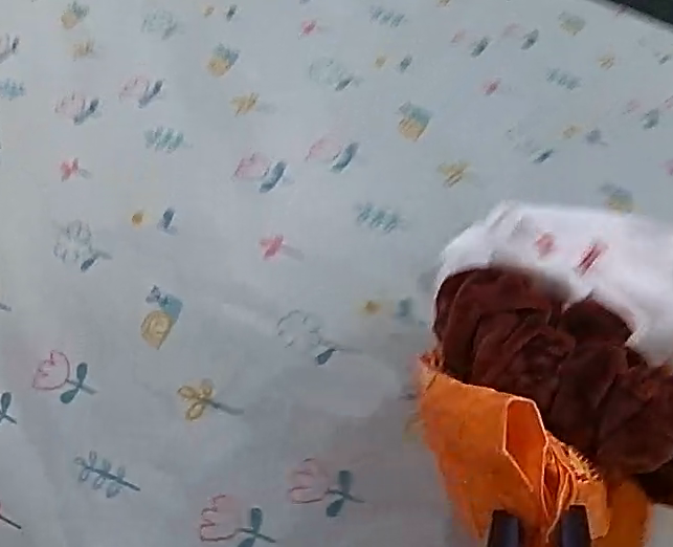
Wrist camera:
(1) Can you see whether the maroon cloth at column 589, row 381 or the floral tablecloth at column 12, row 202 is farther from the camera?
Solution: The floral tablecloth
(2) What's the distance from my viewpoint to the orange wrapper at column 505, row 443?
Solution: 112 mm
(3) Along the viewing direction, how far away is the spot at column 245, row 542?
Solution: 182 mm
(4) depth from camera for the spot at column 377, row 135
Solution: 275 mm
